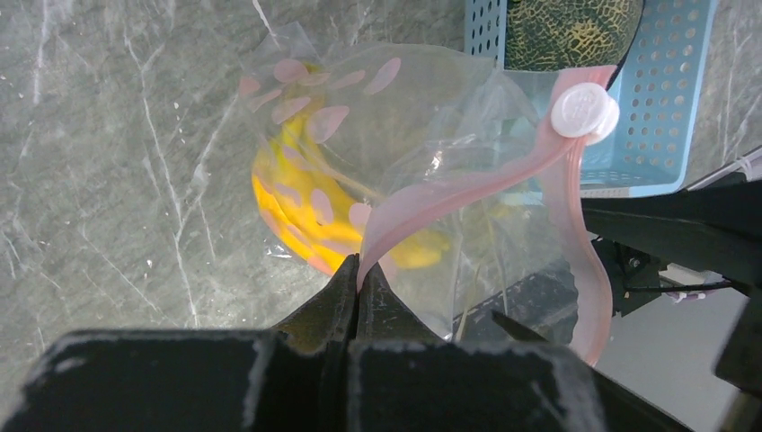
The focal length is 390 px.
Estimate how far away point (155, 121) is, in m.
0.328
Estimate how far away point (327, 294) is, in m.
0.102
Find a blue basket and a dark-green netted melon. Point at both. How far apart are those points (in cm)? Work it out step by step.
Blue basket: pixel (636, 164), depth: about 41.5 cm
Dark-green netted melon: pixel (567, 33), depth: about 28.1 cm
Gap in the image plane: about 16.0 cm
Depth gap = 41.5 - 28.1 = 13.4 cm
Straight-line distance = sqrt(gap in the image plane^2 + depth gap^2) = sqrt(16.0^2 + 13.4^2) = 20.9 cm
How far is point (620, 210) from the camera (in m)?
0.145
